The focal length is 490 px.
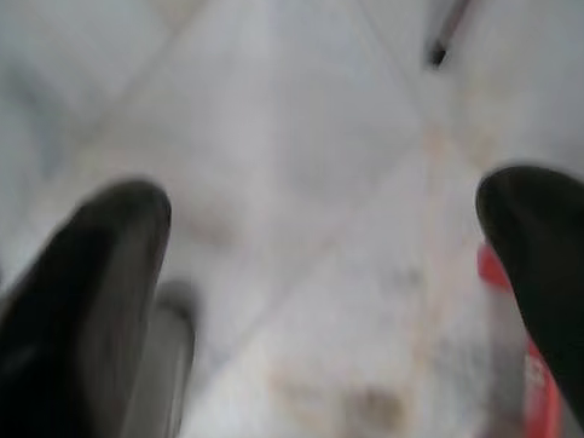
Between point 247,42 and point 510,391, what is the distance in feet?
1.883

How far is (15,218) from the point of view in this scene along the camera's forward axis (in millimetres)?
573

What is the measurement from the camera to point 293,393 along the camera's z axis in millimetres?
629

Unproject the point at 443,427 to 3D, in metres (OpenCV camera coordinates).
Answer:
(0.198, 0.274, 0.653)

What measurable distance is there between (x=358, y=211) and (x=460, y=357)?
0.236 metres

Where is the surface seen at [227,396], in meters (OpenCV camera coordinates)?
(-0.082, 0.224, 0.619)

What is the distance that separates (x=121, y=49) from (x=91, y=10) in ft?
0.198

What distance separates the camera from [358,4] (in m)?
0.642

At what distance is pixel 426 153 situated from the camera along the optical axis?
0.653 m

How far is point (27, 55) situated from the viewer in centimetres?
58.3

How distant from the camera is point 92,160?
586 mm

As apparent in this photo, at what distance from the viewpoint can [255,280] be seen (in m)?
0.625

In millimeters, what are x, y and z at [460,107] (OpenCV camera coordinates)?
(221, -148, 658)

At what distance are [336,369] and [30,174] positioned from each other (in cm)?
45.1

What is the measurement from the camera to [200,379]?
24.22 inches

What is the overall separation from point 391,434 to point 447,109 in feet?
1.418

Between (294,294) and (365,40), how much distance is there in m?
0.342

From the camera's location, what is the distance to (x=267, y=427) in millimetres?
624
